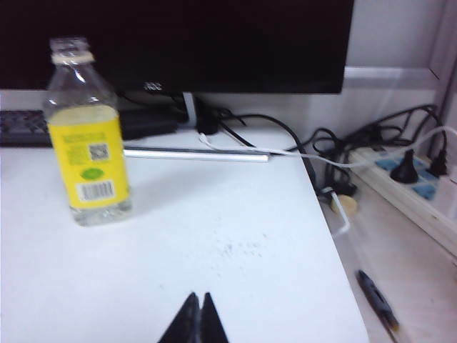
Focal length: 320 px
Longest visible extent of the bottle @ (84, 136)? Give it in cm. Best guess, 16.9 cm.
